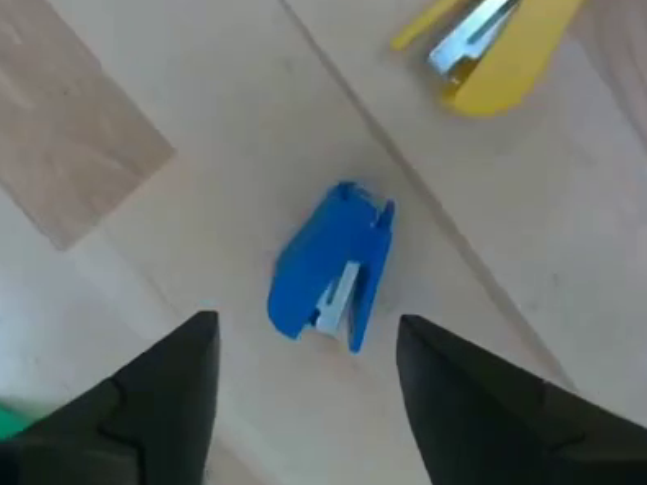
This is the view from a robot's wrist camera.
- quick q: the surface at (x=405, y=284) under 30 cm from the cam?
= yes
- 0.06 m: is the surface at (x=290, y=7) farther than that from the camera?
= yes
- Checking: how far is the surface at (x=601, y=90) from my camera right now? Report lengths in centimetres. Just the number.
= 12.8
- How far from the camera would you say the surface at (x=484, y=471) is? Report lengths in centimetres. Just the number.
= 7.5
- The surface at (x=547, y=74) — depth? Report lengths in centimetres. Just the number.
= 12.7
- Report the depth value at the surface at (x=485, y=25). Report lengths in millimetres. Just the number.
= 110
